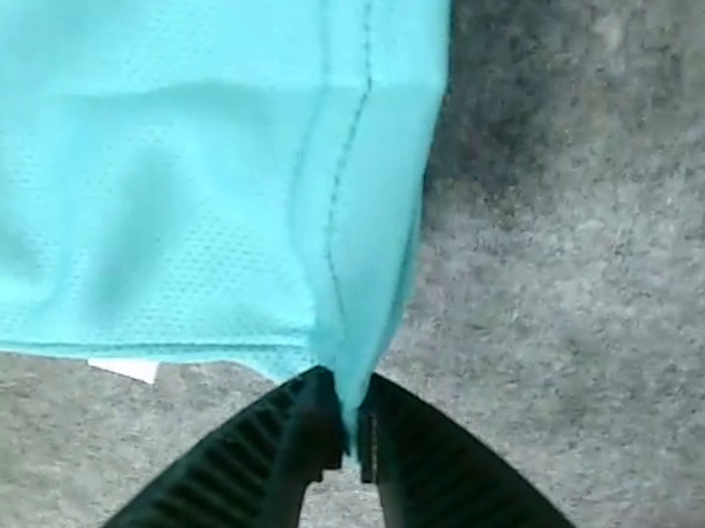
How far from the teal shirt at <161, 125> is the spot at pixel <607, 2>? 0.081 metres.
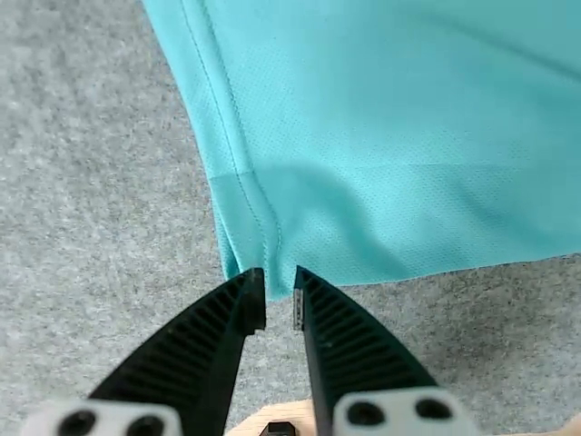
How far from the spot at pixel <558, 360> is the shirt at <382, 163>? 0.169 metres.
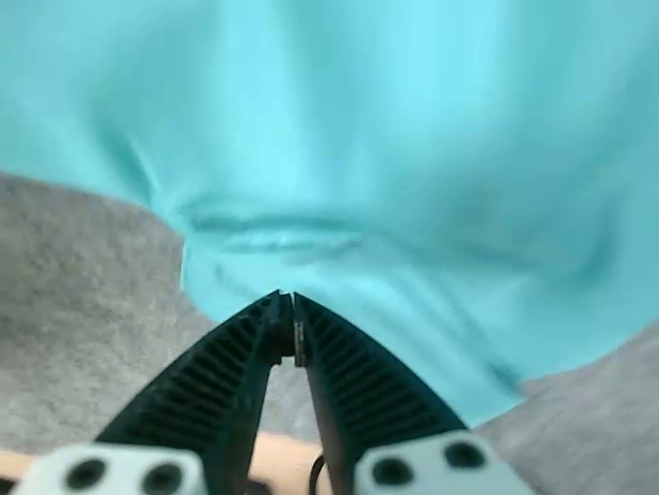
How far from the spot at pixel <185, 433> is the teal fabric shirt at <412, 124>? 0.088 metres.
